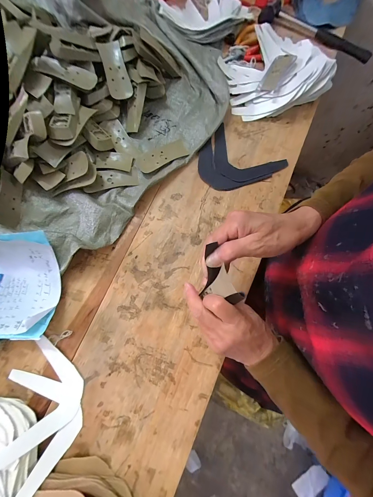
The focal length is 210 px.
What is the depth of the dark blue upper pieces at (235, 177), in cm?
42.3
